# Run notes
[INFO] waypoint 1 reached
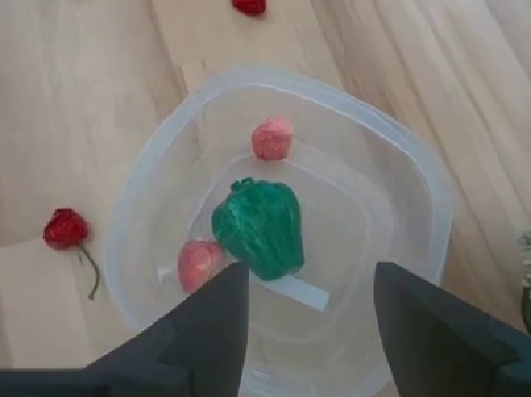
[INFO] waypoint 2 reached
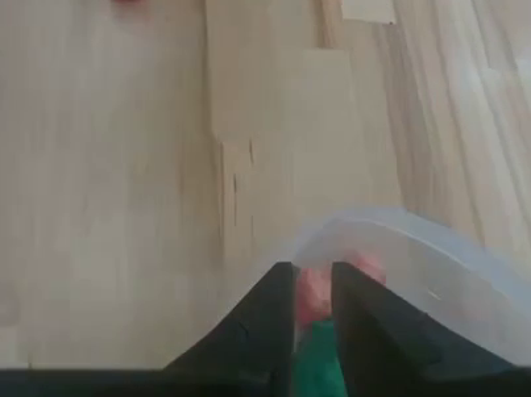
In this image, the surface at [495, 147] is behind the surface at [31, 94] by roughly 6.2 cm.
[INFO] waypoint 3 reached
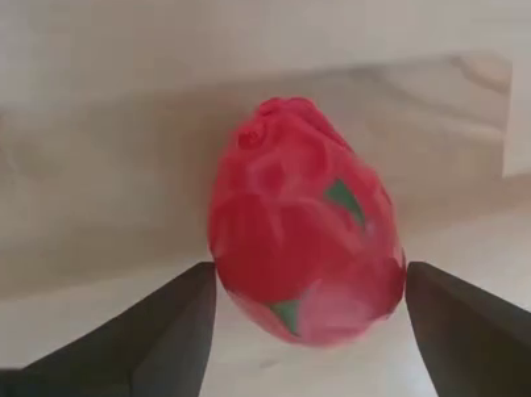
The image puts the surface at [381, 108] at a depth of 13.4 cm.
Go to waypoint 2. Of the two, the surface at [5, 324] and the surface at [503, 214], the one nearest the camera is the surface at [5, 324].
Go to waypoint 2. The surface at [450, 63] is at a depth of 30.2 cm.
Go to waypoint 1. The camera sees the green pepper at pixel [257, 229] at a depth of 22.1 cm.
